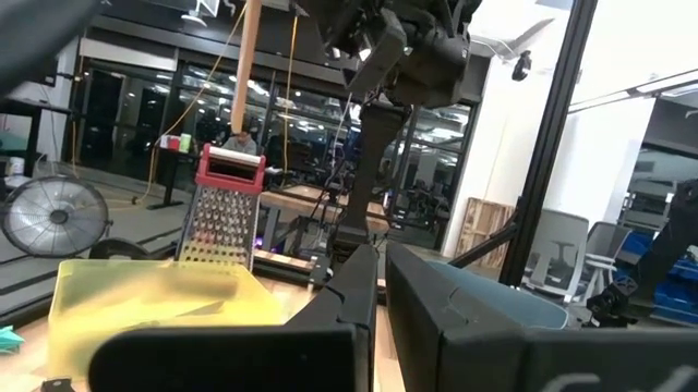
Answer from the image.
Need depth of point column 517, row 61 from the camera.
14.9 feet.
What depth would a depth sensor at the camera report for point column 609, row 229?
11.4 feet.
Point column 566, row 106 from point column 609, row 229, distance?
11.4 feet.
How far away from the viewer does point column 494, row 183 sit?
15.8 feet.
